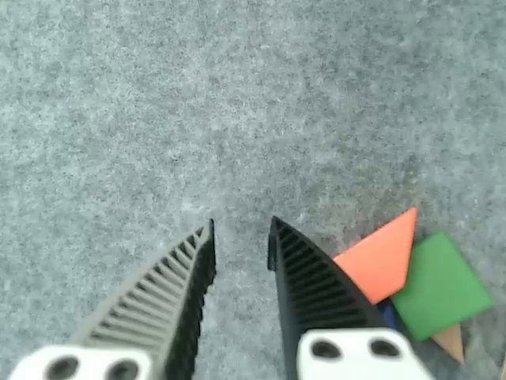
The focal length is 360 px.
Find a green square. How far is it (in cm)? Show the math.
Location: (443, 293)
Edges: (397, 310), (469, 266)
Span in the image = √((469 - 397)² + (310 - 266)²) = 84 px
Physical span ≈ 3.5 cm
Depth = focal length · physical span / span in the image = 360 · 3.5 / 84 = 15.0 cm
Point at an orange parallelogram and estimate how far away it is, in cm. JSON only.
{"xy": [376, 261], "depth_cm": 15.4}
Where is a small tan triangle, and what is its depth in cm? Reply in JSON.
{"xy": [448, 338], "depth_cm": 15.8}
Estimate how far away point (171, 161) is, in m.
0.170
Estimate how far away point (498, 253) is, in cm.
16.9
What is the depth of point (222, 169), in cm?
17.0
